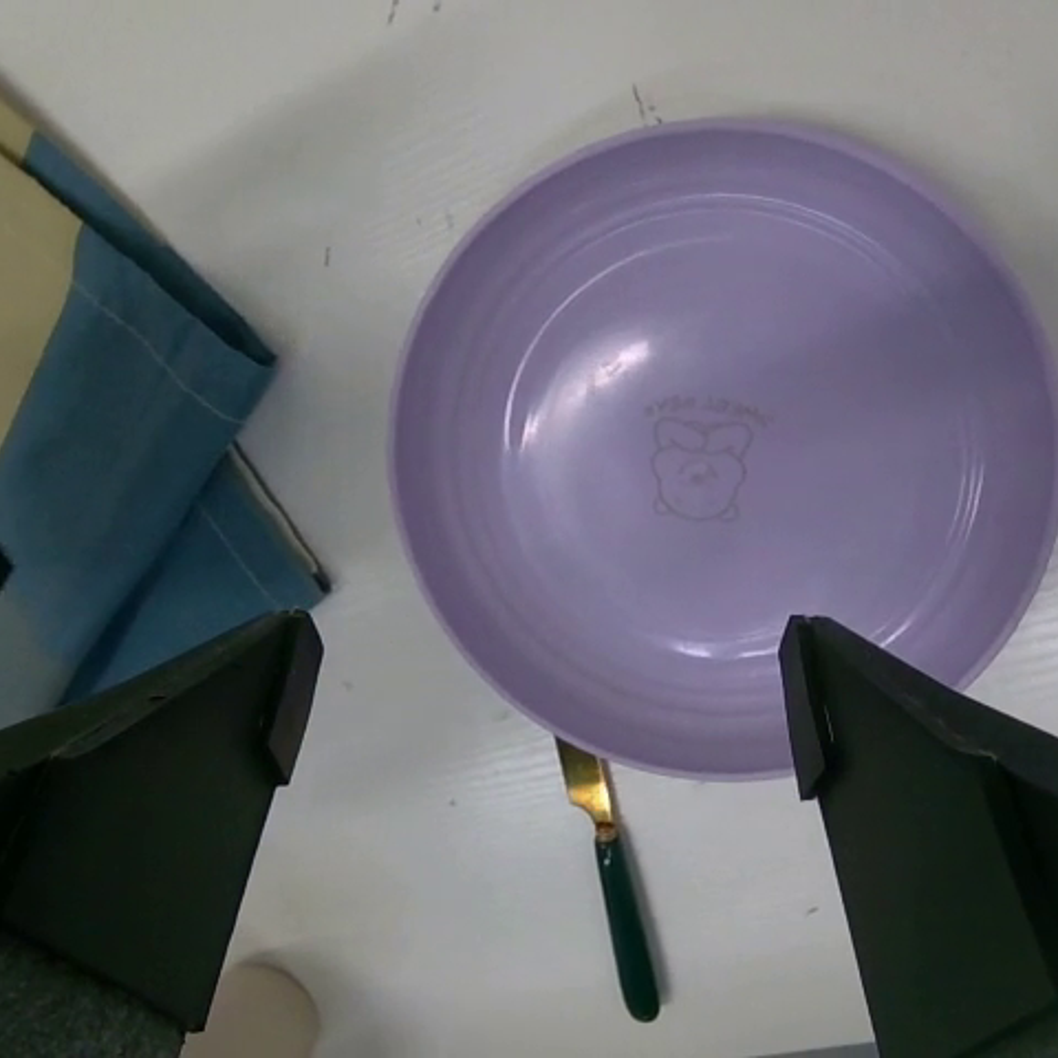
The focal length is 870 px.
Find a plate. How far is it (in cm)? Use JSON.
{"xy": [728, 386], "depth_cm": 27.0}
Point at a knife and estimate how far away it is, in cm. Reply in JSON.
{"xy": [587, 781], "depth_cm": 32.0}
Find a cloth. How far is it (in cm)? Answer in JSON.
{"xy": [58, 386], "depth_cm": 32.6}
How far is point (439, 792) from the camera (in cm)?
34.1
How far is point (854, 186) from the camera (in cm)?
23.6
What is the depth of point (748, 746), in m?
0.291
